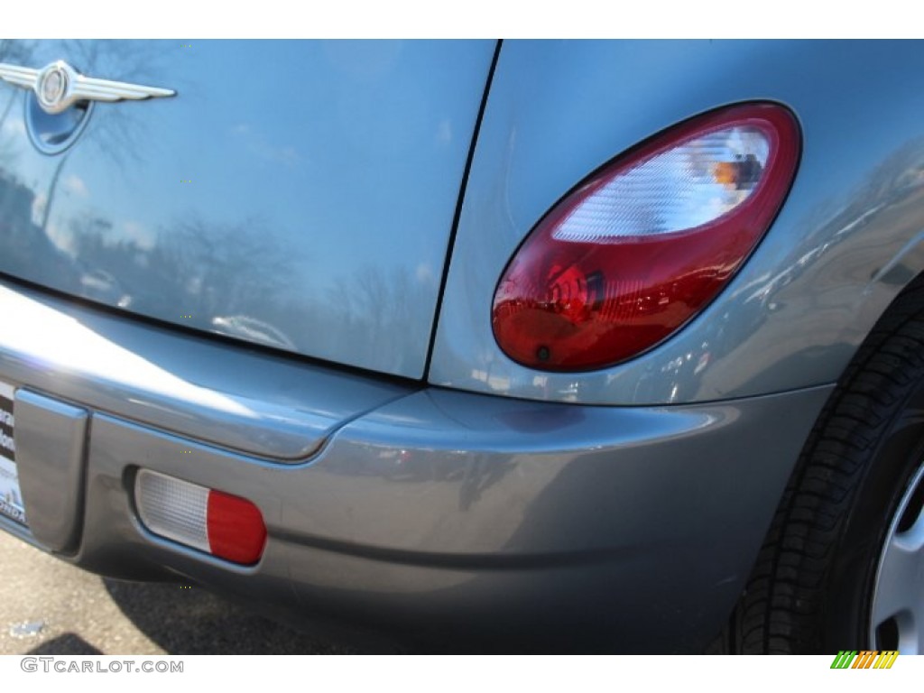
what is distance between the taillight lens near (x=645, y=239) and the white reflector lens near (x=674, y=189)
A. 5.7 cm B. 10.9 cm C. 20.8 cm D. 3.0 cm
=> A.
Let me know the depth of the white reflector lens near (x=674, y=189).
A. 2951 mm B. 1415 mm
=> B.
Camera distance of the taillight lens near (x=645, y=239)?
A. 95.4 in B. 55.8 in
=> B.
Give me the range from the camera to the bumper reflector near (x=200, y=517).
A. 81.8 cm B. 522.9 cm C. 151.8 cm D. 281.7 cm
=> C.
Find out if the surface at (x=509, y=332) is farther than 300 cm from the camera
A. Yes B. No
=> B.
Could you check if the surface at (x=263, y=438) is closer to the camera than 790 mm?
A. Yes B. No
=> B.
